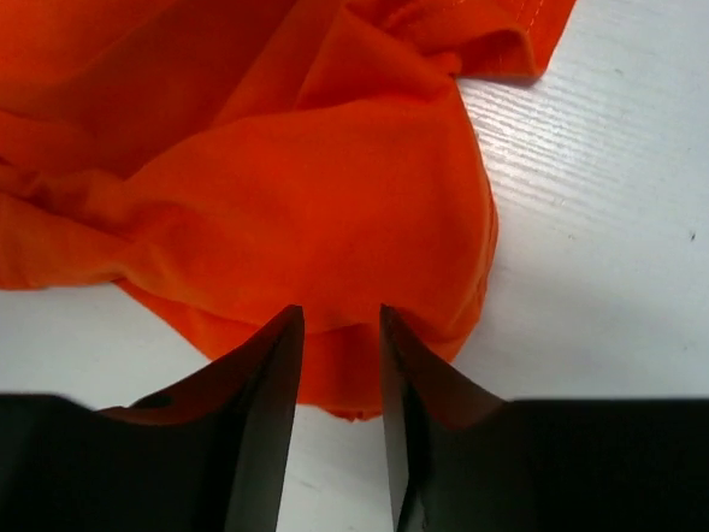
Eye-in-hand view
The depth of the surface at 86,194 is 21.5 cm.
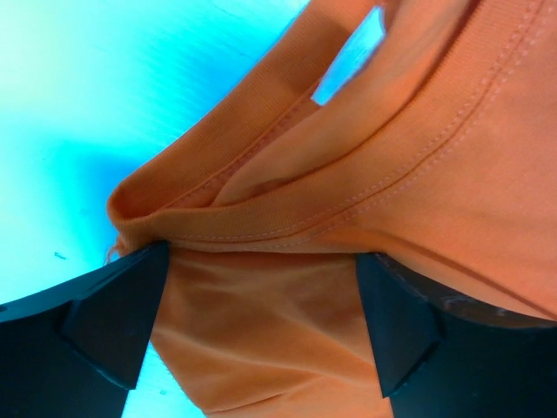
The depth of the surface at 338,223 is 13.2 cm.
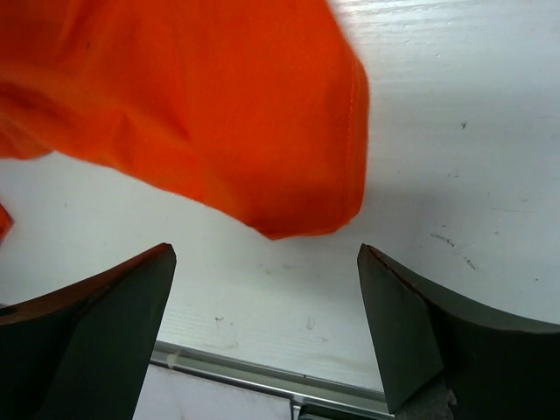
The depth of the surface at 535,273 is 19.5 cm.
